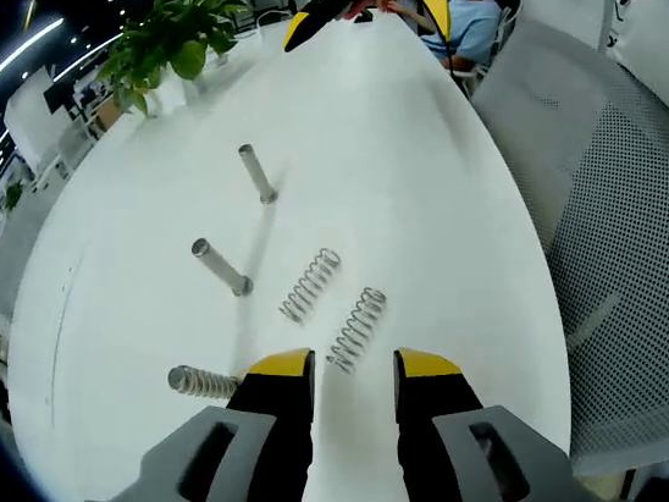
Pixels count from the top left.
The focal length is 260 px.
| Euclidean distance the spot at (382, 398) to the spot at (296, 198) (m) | 0.172 |
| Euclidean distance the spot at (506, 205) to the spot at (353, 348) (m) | 0.169 |
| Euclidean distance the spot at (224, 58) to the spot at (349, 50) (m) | 0.469 |
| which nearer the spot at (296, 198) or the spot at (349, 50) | spot at (296, 198) |
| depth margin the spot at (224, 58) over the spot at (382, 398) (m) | 0.494 |
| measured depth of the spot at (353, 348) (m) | 0.149 |
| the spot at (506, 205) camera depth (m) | 0.183 |
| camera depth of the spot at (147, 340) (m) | 0.172 |
